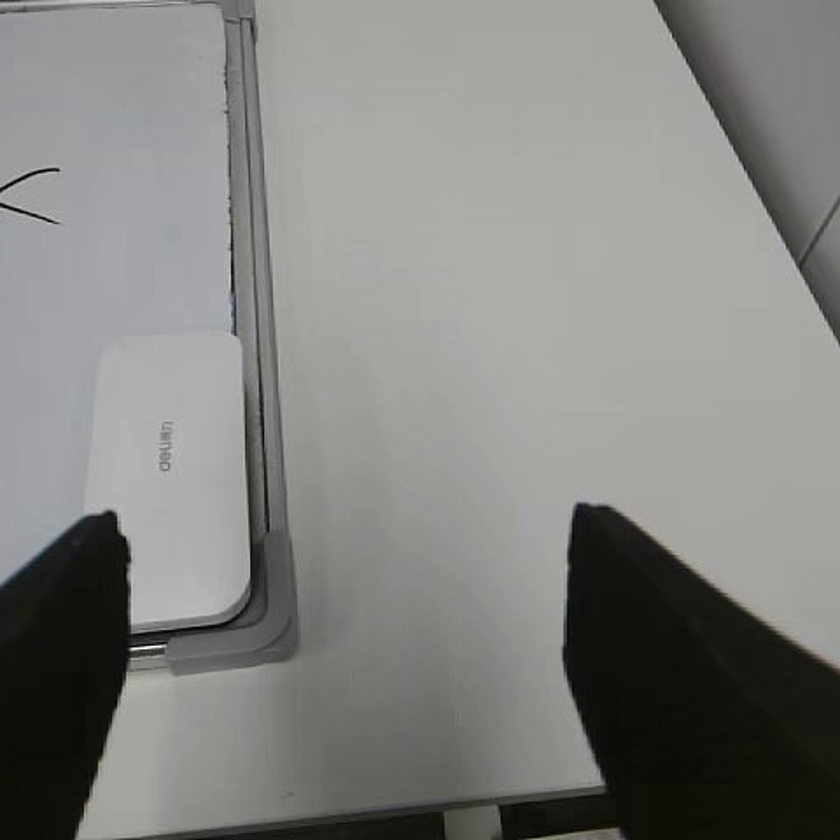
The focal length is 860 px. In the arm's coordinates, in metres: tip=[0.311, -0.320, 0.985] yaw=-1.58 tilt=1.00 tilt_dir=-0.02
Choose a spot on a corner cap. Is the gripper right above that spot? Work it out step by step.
Corner cap: pixel (272, 613)
Where the gripper would land: (326, 791)
Error right in the picture ≈ -0.021 m
Error up in the picture ≈ 0.058 m
Picture right, in the arm's axes = (cos(yaw), sin(yaw)) = (cos(-1.58), sin(-1.58)) = (-0.009, -1.000)
Picture up, in the arm's axes = (-sin(yaw), cos(yaw)) = (1.000, -0.009)
Move = error right · picture right + error up · picture up = -0.021 · (-0.009, -1.000) + 0.058 · (1.000, -0.009) = (0.058, 0.020) m
Goal = tip + move = (0.311, -0.320) + (0.058, 0.020) = (0.369, -0.300) m
Length of the move = √(0.058² + 0.020²) = 0.061 m
Lined up (within 0.02 m)? 0.061 ≥ 0.02, so no
